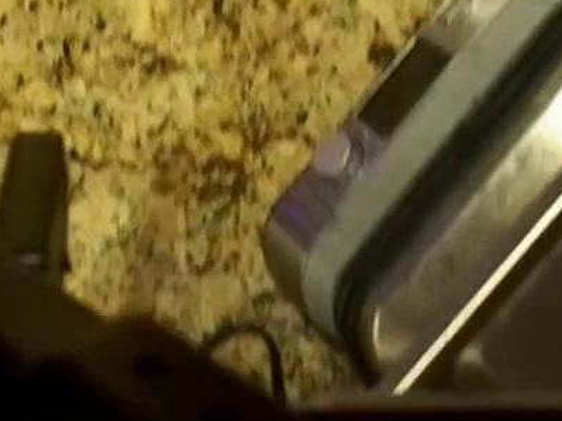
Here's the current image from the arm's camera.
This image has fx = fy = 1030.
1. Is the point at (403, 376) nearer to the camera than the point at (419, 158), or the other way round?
point at (403, 376)
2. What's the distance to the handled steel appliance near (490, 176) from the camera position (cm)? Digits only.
60
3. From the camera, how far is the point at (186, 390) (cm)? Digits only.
9
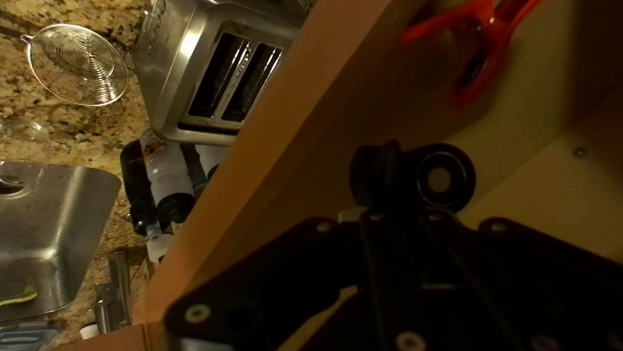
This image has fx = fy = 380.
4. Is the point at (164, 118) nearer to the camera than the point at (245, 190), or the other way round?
point at (245, 190)
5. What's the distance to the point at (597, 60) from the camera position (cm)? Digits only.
27
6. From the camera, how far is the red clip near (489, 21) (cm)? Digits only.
16
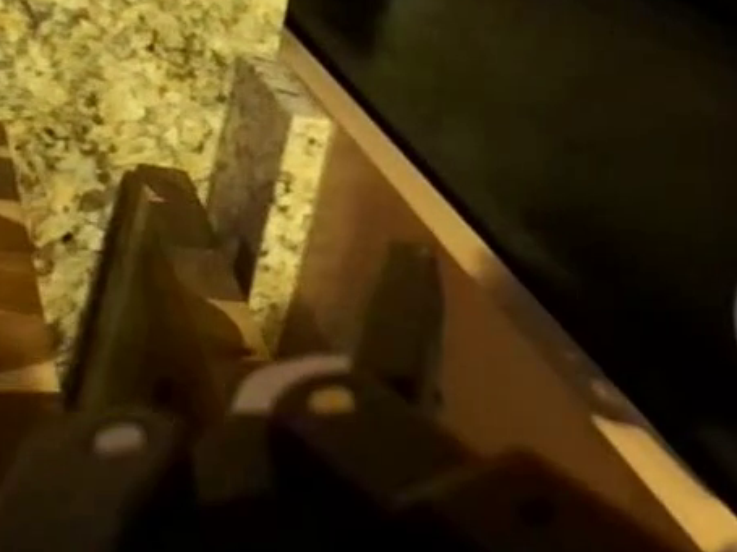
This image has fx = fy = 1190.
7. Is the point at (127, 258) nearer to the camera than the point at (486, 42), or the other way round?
point at (486, 42)
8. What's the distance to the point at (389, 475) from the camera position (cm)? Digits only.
11
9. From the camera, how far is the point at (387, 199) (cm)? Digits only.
47
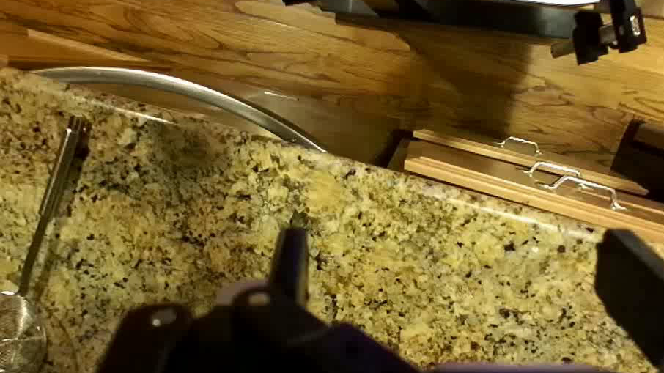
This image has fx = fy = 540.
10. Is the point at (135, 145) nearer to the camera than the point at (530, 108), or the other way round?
point at (135, 145)
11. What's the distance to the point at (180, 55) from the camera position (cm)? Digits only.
166
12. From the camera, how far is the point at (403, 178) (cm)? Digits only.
62
